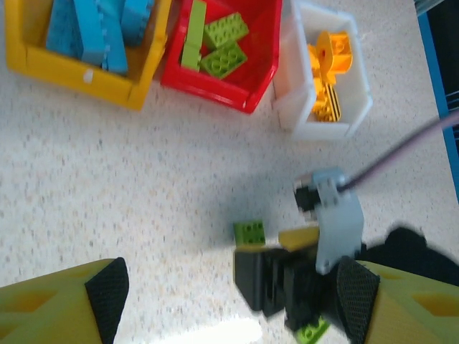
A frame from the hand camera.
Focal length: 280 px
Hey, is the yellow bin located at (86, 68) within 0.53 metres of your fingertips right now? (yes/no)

Yes

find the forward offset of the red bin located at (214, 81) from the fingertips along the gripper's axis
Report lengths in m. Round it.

0.27 metres

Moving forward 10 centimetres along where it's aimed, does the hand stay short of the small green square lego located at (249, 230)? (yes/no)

Yes

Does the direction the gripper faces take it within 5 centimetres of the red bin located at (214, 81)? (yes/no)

Yes

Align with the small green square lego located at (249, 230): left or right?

Right

